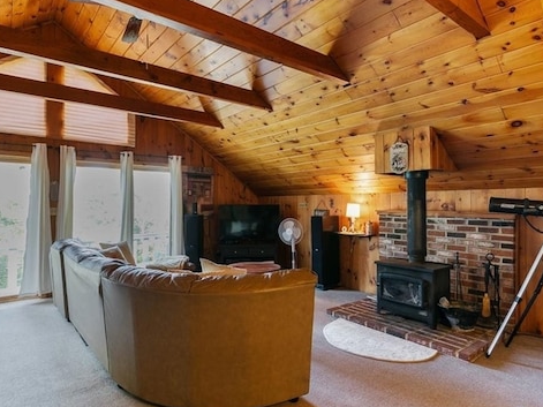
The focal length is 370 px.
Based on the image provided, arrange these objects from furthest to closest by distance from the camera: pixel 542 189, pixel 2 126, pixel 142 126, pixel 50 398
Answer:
1. pixel 142 126
2. pixel 2 126
3. pixel 542 189
4. pixel 50 398

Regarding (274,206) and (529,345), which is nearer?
(529,345)

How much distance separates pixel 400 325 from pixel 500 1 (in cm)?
277

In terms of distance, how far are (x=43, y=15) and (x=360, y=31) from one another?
4.14 meters

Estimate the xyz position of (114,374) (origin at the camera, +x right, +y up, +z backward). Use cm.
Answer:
(-108, -118, -253)

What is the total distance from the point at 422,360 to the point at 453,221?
177cm

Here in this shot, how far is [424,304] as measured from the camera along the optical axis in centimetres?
357

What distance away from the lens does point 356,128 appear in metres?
4.02

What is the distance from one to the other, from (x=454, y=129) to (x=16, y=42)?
3.79 metres

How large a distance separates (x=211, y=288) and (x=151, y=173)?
4.30 m

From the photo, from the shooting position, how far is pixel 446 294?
370 centimetres

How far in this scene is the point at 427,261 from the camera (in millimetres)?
4297

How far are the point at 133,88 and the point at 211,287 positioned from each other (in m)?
4.51

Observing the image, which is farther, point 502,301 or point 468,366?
point 502,301

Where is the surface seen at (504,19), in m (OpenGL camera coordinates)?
(1.48, 1.17, -2.36)

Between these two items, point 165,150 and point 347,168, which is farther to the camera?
point 165,150

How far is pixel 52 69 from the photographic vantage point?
505cm

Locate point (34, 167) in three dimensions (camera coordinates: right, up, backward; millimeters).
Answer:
(-3167, 478, -4837)

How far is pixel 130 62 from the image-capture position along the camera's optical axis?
137 inches

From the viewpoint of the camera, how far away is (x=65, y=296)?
3.90m

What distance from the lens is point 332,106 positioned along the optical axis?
12.8ft

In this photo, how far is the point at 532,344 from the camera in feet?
11.1

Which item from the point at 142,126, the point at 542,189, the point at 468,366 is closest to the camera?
the point at 468,366
